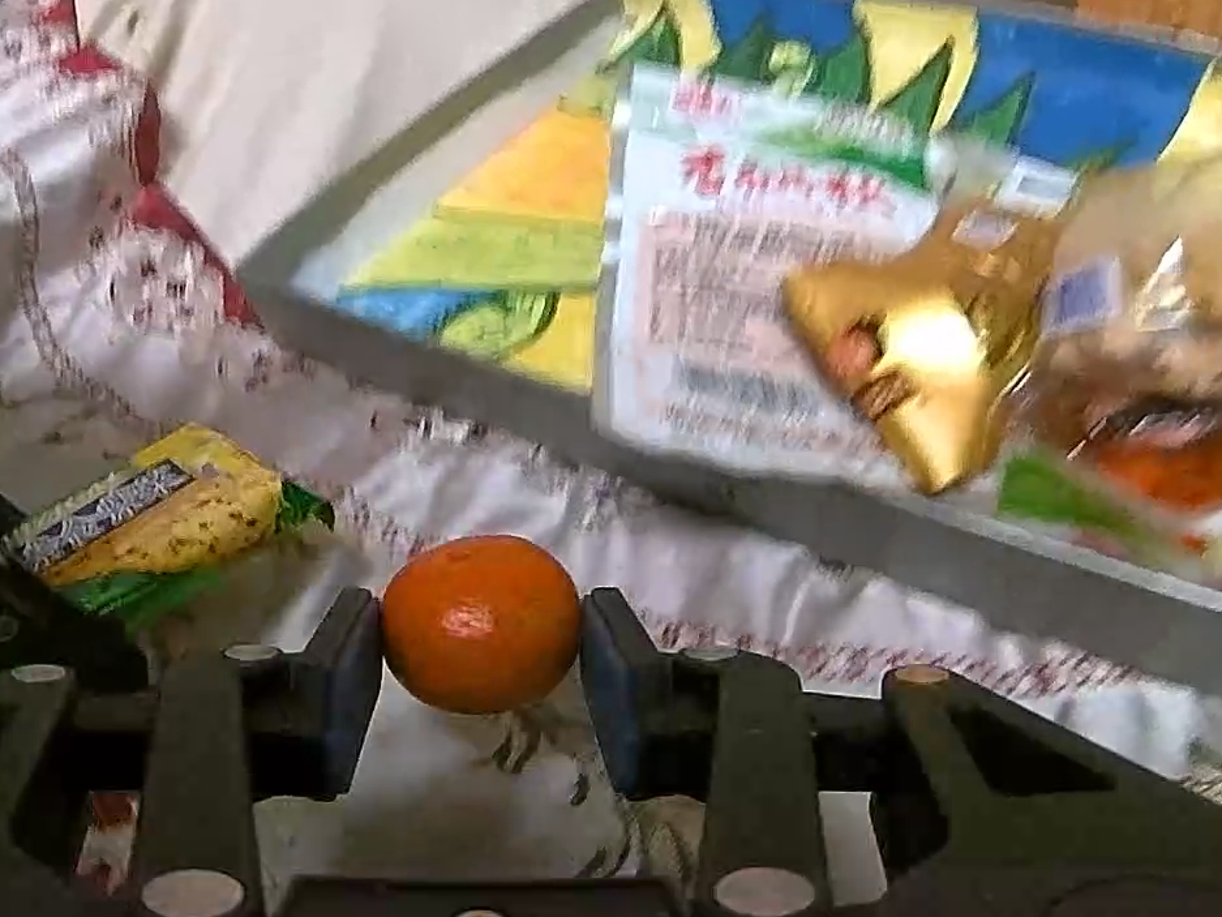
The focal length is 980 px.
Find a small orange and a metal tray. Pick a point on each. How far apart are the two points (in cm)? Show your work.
Small orange: at (480, 618), depth: about 13.0 cm
Metal tray: at (994, 565), depth: about 17.3 cm
Difference in the image plane: about 10.2 cm
Depth difference = 17.3 - 13.0 = 4.3 cm
Straight-line distance = sqrt(difference in the image plane^2 + depth difference^2) = sqrt(10.2^2 + 4.3^2) = 11.1 cm
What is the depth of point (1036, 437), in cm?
17.5
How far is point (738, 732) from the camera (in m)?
0.080
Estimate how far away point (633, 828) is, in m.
0.158
